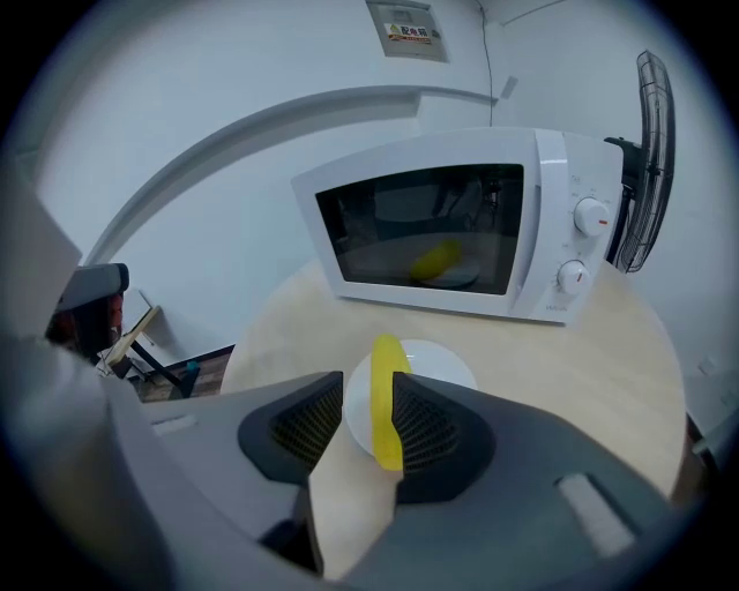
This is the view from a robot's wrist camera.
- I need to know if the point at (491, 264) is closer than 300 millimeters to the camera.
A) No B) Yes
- B) Yes
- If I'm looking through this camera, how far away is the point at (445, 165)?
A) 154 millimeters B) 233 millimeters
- A) 154 millimeters
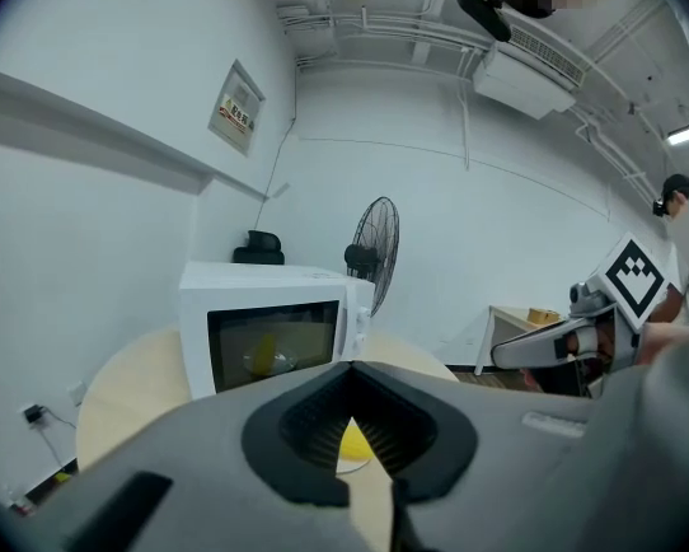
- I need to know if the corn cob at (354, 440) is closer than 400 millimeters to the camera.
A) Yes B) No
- A) Yes
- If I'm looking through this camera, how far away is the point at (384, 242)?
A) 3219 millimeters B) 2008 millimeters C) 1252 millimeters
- C) 1252 millimeters
